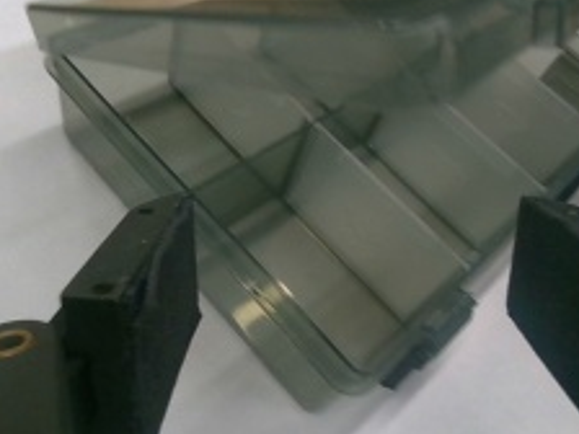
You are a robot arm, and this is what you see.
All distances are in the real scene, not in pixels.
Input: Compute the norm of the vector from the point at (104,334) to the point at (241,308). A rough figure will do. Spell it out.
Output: Nine centimetres
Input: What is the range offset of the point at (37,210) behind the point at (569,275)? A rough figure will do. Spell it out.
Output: Ten centimetres
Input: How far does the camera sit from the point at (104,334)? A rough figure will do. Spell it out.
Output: Seven centimetres
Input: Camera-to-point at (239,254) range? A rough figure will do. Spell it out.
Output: Fourteen centimetres
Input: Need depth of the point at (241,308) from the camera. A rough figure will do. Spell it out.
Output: Sixteen centimetres
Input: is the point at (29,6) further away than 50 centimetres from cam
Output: No
